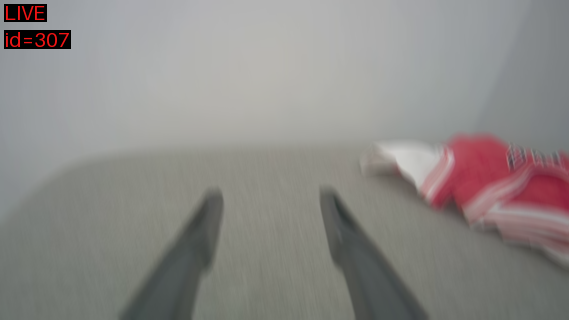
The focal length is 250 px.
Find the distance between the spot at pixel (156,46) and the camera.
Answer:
Maybe 45.6cm.
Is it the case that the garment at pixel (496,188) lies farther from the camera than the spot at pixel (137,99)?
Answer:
no
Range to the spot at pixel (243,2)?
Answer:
Looks like 44.0cm.
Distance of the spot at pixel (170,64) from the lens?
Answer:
That's 48.0cm.
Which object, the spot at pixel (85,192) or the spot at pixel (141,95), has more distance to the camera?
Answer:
The spot at pixel (141,95) is the more distant one.
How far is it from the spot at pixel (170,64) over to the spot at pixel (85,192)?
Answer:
I'd say 28.9cm.
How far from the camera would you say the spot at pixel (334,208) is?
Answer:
9.3cm from the camera.
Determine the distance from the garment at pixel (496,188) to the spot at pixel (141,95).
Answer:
Close to 60.0cm.
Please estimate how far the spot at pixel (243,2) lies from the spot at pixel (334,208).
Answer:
Around 47.3cm.
